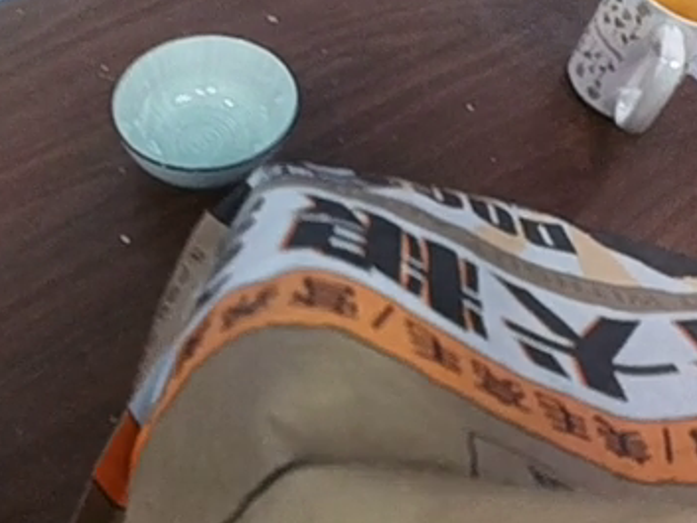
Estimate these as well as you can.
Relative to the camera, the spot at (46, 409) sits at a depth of 0.337 m.
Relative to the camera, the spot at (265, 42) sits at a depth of 0.496 m.
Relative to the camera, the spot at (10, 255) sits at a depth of 0.380 m.
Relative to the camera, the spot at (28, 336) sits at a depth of 0.357 m.
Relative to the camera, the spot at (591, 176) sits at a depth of 0.475 m.
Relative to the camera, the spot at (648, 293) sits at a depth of 0.166 m.
